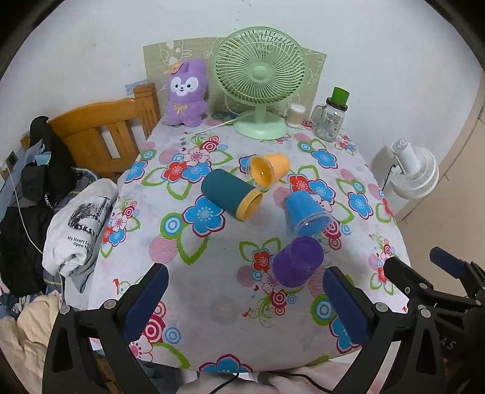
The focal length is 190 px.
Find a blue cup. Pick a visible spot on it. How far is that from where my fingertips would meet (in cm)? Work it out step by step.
Where the fingertips would meet: at (243, 259), depth ~ 13.1 cm
Blue cup: at (309, 219), depth ~ 29.0 cm
Forward = object depth - fingertip depth = 29.0 - 13.1 = 15.9 cm
Right of the fingertips ~ 10.5 cm
Down from the fingertips ~ -2.1 cm
Straight-line distance = sqrt(forward**2 + right**2 + down**2) = sqrt(15.9**2 + 10.5**2 + (-2.1)**2) = 19.2 cm
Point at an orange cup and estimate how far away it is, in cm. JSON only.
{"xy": [266, 168], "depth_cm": 38.7}
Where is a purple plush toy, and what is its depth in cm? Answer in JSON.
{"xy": [187, 84], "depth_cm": 44.5}
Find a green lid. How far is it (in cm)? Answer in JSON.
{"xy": [339, 96], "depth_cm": 43.2}
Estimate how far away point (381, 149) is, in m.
0.727
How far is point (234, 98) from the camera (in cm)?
41.4
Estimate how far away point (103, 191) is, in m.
0.527
